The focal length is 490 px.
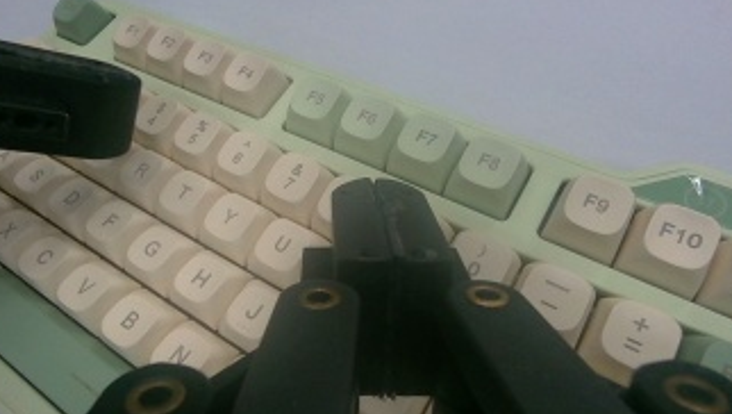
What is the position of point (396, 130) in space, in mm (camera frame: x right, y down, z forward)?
(9, -22, 145)

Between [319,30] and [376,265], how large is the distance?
0.585ft

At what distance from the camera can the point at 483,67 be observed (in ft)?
0.690

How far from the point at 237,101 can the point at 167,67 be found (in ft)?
0.110

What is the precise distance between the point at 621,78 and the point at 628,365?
0.133 metres

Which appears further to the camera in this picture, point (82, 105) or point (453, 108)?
point (453, 108)

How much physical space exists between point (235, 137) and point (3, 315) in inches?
3.25

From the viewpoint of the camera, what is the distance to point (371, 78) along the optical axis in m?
0.213

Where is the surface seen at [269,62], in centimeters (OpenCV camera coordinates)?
(-3.2, -4.7, 16.3)

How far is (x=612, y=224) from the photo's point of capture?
0.120 m

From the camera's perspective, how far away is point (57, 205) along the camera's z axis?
0.148 metres

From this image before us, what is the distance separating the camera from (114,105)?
4.97 inches

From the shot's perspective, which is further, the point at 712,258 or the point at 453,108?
the point at 453,108

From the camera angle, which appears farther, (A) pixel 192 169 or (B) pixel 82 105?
(A) pixel 192 169

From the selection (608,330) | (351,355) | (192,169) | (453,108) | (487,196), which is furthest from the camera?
(453,108)

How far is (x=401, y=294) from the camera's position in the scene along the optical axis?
0.084m

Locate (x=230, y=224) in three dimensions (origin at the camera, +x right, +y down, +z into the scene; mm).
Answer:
(-38, 5, 137)

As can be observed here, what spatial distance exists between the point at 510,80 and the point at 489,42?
0.081ft

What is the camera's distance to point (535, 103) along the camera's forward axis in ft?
0.646

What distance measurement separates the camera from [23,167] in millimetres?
158

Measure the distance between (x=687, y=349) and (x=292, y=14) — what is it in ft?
0.693

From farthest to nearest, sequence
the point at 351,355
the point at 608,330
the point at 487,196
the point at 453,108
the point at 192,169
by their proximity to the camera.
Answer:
the point at 453,108
the point at 192,169
the point at 487,196
the point at 608,330
the point at 351,355

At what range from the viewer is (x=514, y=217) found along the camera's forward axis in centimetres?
13.4
